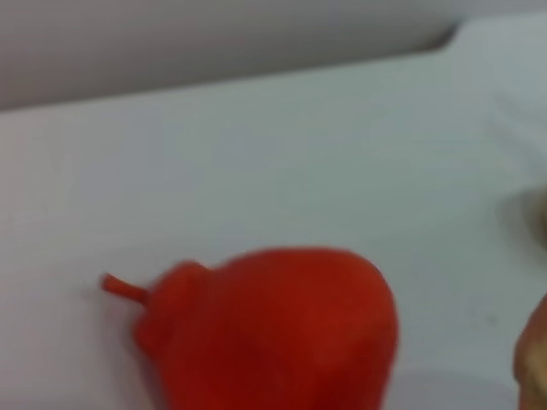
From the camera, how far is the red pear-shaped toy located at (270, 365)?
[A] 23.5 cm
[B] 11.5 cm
[A] 23.5 cm

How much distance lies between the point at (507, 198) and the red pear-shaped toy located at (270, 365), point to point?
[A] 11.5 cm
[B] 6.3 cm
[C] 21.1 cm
[C] 21.1 cm

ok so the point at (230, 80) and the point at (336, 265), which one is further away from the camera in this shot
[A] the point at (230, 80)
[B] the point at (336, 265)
[A] the point at (230, 80)

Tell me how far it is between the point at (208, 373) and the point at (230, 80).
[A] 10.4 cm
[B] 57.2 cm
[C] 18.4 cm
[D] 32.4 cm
[C] 18.4 cm

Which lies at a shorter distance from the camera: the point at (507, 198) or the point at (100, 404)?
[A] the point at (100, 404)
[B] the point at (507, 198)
[A] the point at (100, 404)

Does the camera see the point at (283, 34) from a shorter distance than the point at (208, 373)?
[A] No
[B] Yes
[A] No

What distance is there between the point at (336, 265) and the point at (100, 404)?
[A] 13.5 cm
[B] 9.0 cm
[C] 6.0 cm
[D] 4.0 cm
[B] 9.0 cm

